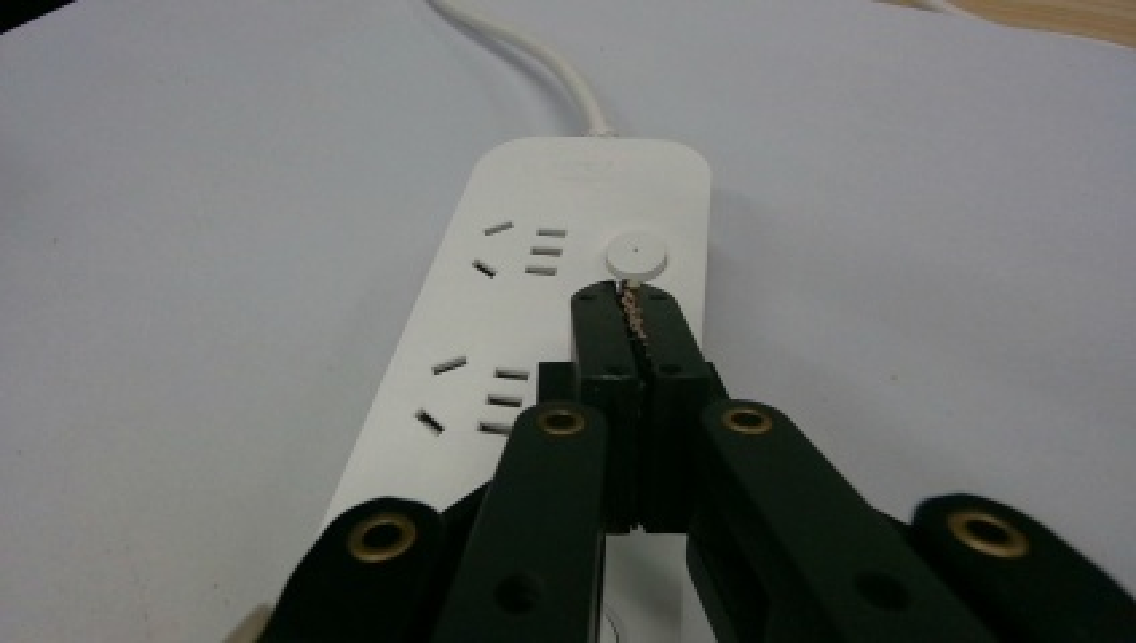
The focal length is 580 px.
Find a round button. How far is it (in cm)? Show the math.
Position in the image: (636, 247)
Edges: (606, 255), (665, 255)
Apparent size = 665 − 606 = 59 px
Physical size ≈ 1.4 cm
Depth = focal length × physical size ÷ apparent size = 580 × 1.4 ÷ 59 = 13.8 cm
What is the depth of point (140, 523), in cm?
14.5
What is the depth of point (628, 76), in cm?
25.8
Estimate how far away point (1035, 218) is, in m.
0.178
